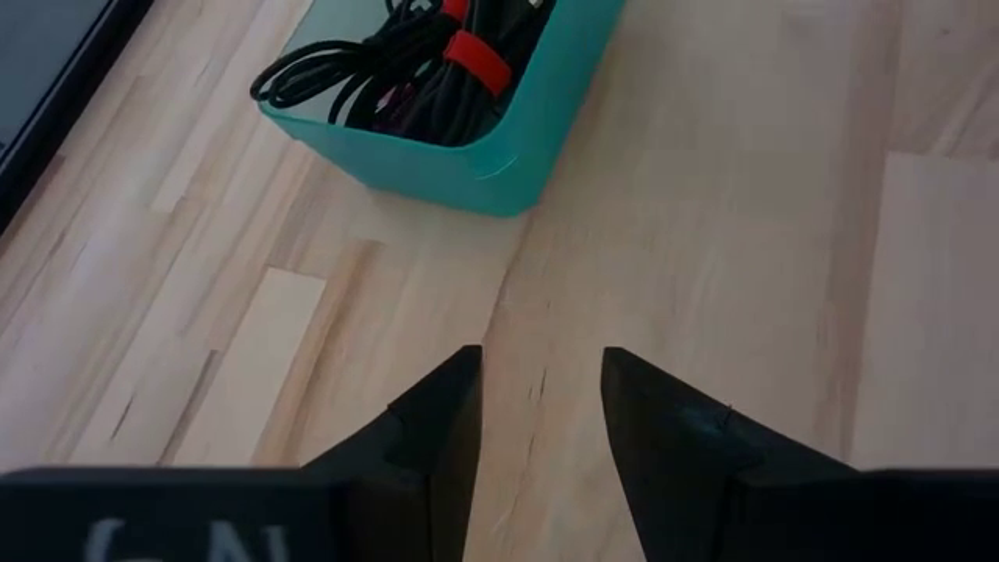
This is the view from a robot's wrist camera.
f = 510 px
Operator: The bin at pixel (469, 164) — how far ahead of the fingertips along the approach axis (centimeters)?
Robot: About 10 cm
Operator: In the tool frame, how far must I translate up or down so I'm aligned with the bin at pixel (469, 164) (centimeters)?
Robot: Up: 3 cm
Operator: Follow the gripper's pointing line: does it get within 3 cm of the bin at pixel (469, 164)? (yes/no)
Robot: No
